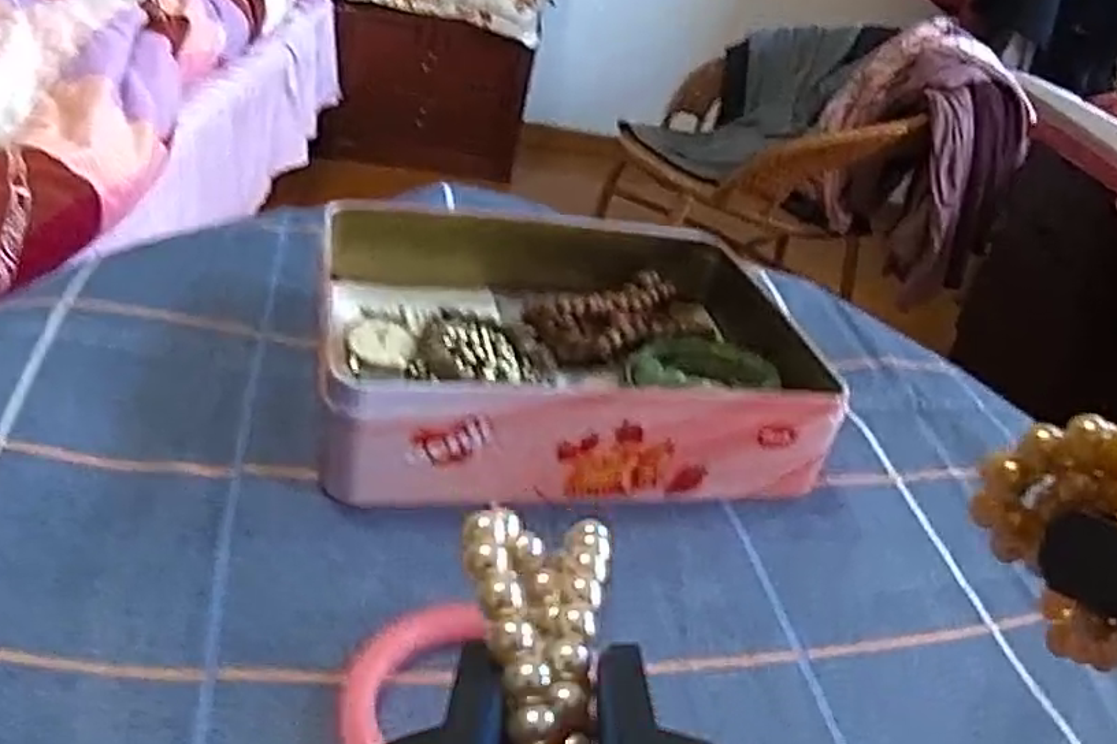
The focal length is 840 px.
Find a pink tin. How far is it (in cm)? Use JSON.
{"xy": [400, 442], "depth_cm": 26.6}
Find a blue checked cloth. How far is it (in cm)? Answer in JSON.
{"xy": [58, 614], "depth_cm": 21.0}
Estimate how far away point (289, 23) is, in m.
1.564
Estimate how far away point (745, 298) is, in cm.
39.0
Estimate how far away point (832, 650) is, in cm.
26.5
